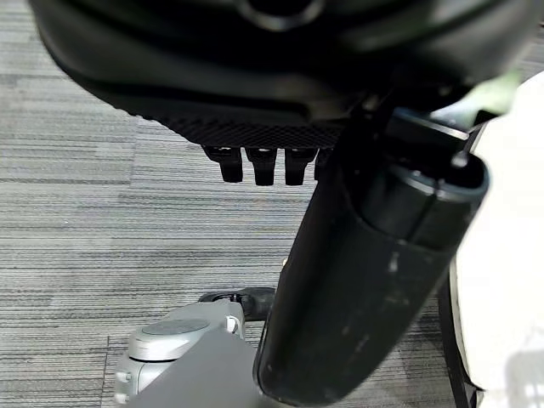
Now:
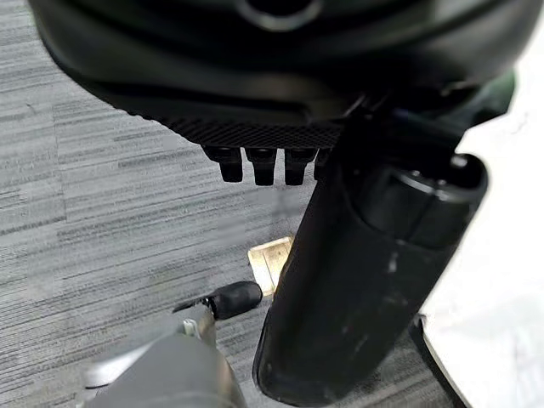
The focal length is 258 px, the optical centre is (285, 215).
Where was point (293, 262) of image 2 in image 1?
on the gripper
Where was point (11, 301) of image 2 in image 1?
[61, 245]
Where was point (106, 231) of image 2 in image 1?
[161, 204]
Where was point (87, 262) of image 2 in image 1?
[138, 228]
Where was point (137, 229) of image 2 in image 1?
[189, 209]
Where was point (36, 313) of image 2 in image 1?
[79, 262]
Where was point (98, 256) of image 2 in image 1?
[148, 225]
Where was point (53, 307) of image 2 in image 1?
[96, 261]
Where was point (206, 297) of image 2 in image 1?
[234, 294]
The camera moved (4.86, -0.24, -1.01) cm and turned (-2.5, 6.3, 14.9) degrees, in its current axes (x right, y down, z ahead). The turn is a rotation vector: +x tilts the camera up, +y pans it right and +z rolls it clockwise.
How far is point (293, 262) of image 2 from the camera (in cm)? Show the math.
In image 1: it moves with the camera, so can't triangulate
Depth by eye ≈ 6.6 cm
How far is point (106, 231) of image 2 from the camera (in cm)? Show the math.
In image 1: (161, 204)
Lens distortion: small
With the camera's turn undone = (161, 204) rotated by (2.5, -6.3, -14.9) degrees = (124, 230)
Parallax in x = 124 − 106 = 18 px
Pixels from centre = 124 − 285 = -161 px
Depth = (focal length × move right − pixels from centre × move ahead) ÷ parallax = (258 × 4.86 − (-161) × (-1.01)) ÷ 18 = (1253.88 − 162.61) ÷ 18 = 1091.27 ÷ 18 = 60.6 cm
